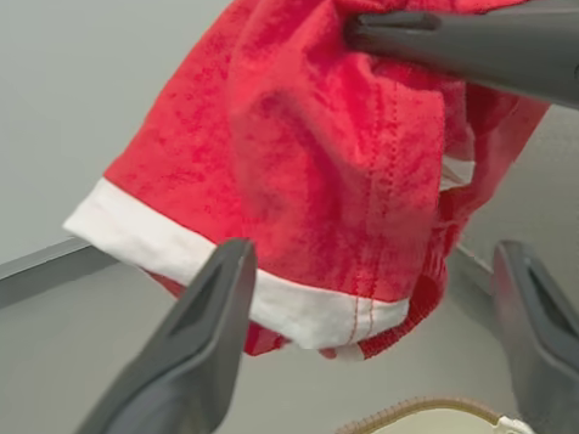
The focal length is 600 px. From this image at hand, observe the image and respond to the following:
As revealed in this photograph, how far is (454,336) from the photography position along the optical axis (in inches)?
28.31

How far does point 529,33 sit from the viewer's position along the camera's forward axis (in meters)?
0.141

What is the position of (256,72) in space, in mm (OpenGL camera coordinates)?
(-9, 41, -168)

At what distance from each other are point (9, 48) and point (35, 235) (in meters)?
0.239

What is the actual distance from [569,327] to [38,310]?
0.844m

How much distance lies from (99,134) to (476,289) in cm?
52.1

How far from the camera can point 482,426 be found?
0.466 meters

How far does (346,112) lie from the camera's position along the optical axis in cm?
16.0

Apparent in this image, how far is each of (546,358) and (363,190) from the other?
8.2 cm

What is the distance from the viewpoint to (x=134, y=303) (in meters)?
0.823

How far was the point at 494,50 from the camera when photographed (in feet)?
0.476

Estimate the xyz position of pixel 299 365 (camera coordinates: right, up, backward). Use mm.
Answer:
(14, -176, -705)

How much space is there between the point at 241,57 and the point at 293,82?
0.84 inches

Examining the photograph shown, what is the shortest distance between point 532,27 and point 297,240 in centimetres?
8.3

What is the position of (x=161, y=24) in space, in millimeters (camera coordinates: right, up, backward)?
(-151, 231, -734)

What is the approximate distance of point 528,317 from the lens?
88mm

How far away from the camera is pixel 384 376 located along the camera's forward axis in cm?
68.1

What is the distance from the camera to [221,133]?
0.186 m
